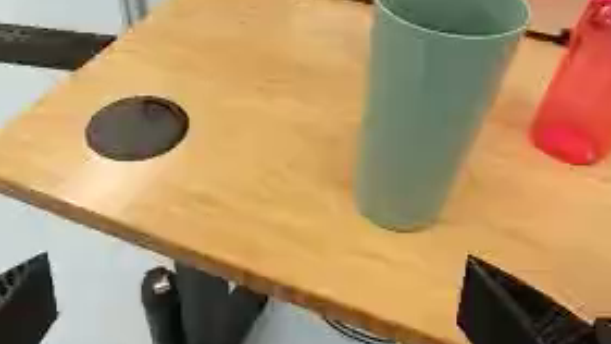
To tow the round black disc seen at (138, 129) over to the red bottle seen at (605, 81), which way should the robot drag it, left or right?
right

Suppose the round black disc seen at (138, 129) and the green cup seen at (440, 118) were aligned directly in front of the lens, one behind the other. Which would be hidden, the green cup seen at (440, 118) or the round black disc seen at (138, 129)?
the round black disc

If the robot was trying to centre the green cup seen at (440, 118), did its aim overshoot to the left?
yes

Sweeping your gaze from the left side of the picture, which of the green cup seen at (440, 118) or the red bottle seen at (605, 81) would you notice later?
the red bottle

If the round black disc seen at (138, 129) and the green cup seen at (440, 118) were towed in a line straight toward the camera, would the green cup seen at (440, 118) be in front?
yes

